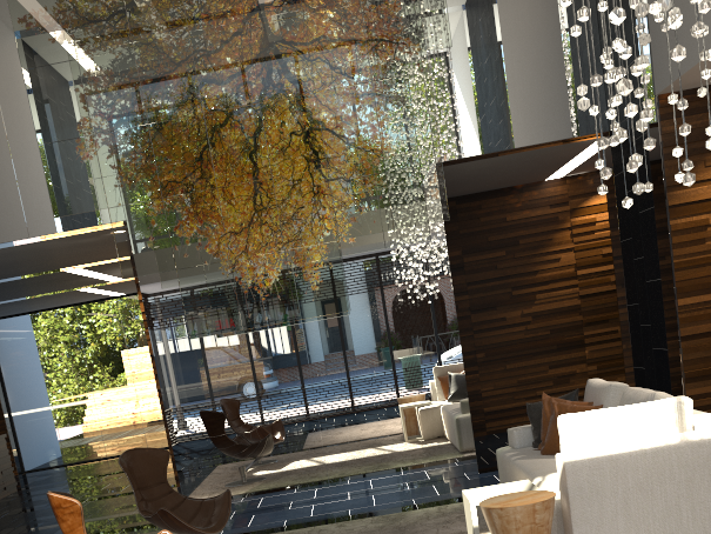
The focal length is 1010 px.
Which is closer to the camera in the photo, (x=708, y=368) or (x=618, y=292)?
(x=708, y=368)

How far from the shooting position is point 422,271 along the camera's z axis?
9.54 metres

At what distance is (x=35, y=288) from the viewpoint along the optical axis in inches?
564

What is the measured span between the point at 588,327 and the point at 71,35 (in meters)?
6.72

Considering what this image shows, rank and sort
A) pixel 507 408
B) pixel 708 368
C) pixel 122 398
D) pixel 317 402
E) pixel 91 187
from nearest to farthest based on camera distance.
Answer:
pixel 708 368, pixel 91 187, pixel 317 402, pixel 507 408, pixel 122 398

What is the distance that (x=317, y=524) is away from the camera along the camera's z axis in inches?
322

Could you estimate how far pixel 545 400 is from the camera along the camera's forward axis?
7408mm

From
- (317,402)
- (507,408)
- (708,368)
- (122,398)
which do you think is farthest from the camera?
(122,398)

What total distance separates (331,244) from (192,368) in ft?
6.23

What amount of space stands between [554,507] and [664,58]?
13.4 feet

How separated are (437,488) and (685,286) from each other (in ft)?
8.69

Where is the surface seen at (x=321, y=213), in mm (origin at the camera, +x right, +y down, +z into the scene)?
(-278, -406, 8642)

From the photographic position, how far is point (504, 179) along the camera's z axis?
38.5 feet

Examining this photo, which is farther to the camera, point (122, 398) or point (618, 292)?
point (122, 398)

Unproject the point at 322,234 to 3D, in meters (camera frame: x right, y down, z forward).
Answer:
(-0.27, -0.24, 8.63)

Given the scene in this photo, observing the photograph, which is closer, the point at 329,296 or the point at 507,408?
the point at 329,296

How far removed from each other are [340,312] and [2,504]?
7520mm

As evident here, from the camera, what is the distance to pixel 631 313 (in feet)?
30.9

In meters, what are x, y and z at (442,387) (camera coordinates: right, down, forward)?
(0.81, 1.09, 9.48)

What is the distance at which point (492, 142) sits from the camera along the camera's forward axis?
31.5ft

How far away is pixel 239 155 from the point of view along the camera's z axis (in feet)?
28.4

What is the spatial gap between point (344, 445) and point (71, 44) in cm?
401

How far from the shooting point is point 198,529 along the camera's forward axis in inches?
271
